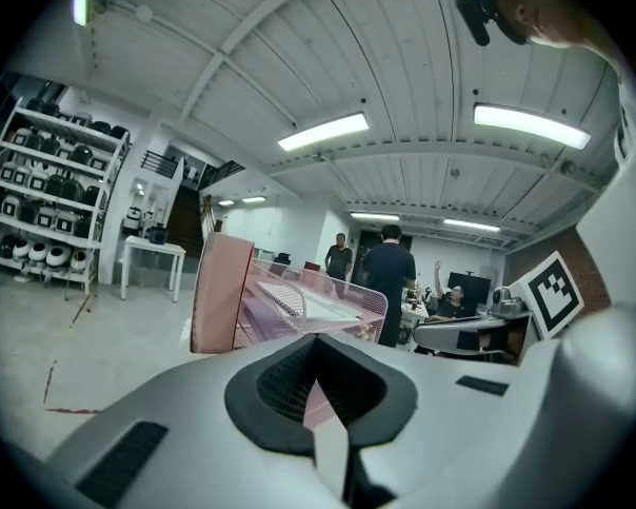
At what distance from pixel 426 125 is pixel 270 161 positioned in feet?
9.373

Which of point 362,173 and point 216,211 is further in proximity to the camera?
point 216,211

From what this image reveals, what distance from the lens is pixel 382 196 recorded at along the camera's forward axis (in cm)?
341.0

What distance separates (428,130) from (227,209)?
668.9cm

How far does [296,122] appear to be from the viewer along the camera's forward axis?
1.814 meters

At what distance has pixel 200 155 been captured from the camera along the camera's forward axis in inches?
209.87

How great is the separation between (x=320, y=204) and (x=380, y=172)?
1679 millimetres

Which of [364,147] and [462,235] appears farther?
[462,235]

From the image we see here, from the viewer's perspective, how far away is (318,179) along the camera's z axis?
3.408 meters

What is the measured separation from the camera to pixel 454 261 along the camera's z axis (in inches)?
152.04

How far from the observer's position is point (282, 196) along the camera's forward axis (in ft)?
14.865

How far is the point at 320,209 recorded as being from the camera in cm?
383.3

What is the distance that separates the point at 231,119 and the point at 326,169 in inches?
75.02

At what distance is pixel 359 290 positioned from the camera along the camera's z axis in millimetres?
368

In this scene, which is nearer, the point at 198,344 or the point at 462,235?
the point at 198,344

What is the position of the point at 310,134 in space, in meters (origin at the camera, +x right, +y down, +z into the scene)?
(-0.086, -1.381, 1.575)

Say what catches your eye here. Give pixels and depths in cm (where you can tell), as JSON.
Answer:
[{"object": "notebook", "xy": [324, 309]}, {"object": "organizer", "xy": [344, 296], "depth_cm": 40.0}]

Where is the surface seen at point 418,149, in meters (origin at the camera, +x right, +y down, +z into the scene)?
(1.269, -1.327, 1.601)
